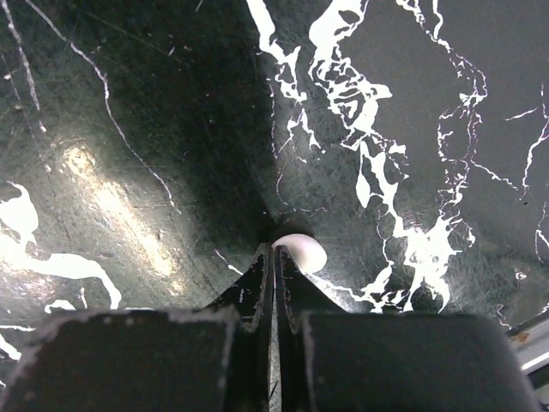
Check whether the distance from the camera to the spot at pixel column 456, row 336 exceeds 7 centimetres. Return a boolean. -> False
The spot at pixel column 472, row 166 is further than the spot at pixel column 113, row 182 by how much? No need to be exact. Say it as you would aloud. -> Three centimetres.
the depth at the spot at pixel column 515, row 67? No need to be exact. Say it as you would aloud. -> Fourteen centimetres.
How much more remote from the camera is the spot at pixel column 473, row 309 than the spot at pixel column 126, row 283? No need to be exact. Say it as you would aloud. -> Five centimetres.
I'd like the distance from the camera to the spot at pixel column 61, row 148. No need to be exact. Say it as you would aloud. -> Twelve centimetres.
